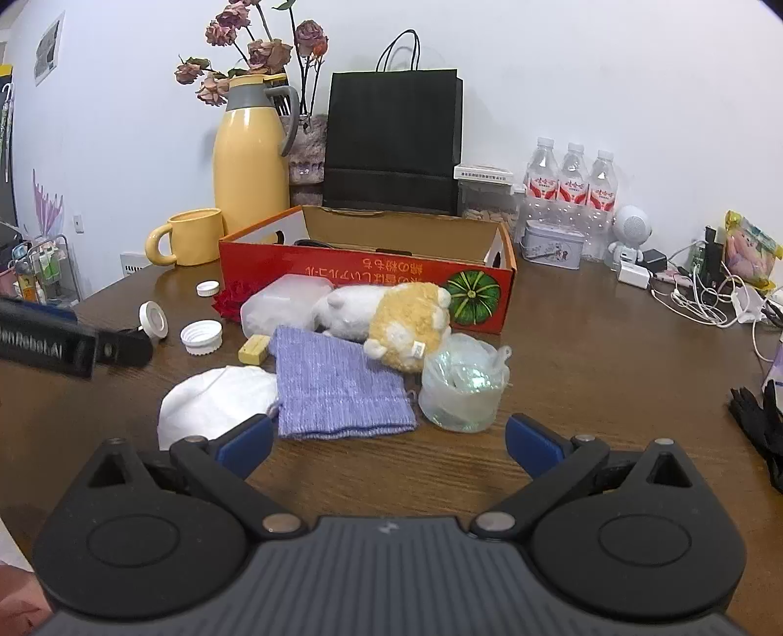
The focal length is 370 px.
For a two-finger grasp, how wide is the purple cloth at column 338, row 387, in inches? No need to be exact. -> 4
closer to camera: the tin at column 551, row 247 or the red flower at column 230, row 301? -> red flower
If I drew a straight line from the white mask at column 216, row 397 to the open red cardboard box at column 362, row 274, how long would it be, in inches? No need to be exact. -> 7
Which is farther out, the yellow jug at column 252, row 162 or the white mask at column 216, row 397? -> yellow jug
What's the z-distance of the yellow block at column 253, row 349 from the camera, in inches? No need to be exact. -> 12
